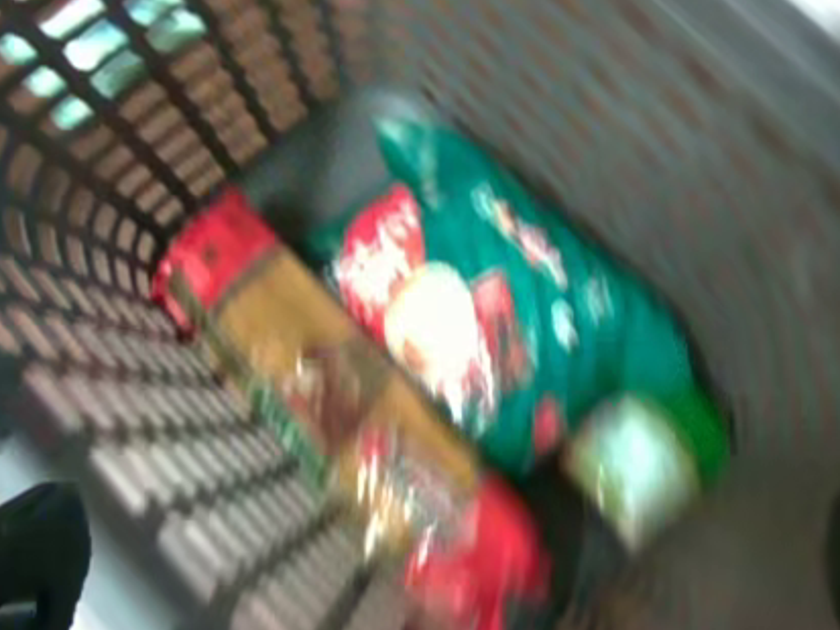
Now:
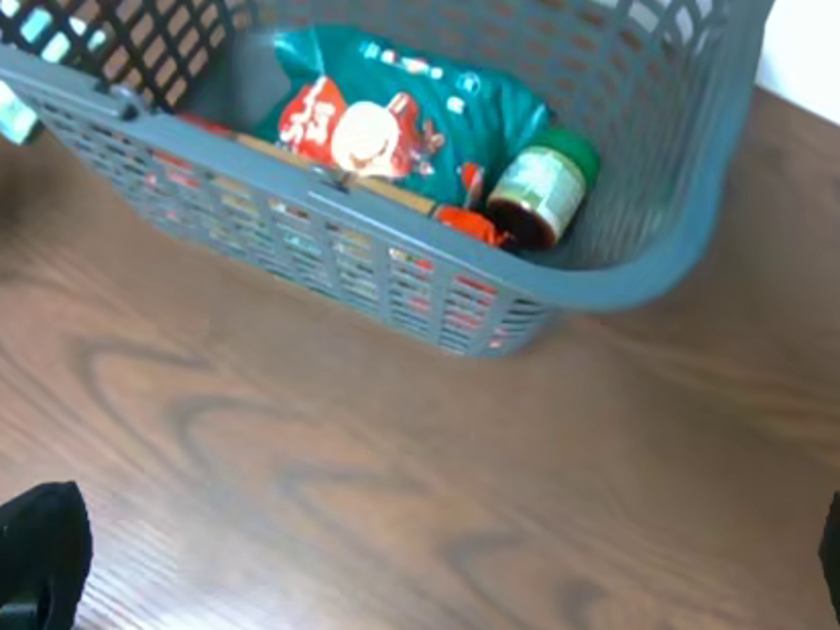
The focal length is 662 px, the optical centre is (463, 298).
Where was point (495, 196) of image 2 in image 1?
[568, 461]
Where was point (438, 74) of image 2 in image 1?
[559, 279]
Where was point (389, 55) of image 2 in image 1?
[507, 225]
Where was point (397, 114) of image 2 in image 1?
[481, 310]
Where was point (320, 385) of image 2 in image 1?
hidden
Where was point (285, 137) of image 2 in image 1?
[341, 275]
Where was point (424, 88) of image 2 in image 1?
[532, 290]
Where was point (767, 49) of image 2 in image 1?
out of view
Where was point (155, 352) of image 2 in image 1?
hidden
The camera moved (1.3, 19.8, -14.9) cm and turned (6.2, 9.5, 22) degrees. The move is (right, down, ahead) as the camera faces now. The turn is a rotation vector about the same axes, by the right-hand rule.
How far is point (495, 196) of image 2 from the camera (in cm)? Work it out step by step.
Same point in image 1: (568, 461)
Lens distortion: small
Corrected for the turn = (568, 461) rotated by (-6.2, -9.5, -22) degrees = (529, 502)
Shift in y = 502 - 196 = 306 px
Pixels from centre = 502 - 298 = 204 px
Depth = (focal length * move down - pixels from centre * move ahead) / shift = (662 * 19.8 - 204 * (-14.9)) / 306 = (13107.6 - (-3039.6)) / 306 = 16147.2 / 306 = 52.8 cm
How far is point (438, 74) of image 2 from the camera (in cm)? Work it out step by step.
Same point in image 1: (559, 279)
Lens distortion: small
Corrected for the turn = (559, 279) rotated by (-6.2, -9.5, -22) degrees = (451, 335)
Shift in y = 335 - 74 = 261 px
Pixels from centre = 335 - 298 = 37 px
Depth = (focal length * move down - pixels from centre * move ahead) / shift = (662 * 19.8 - 37 * (-14.9)) / 261 = (13107.6 - (-551.3)) / 261 = 13658.9 / 261 = 52.3 cm
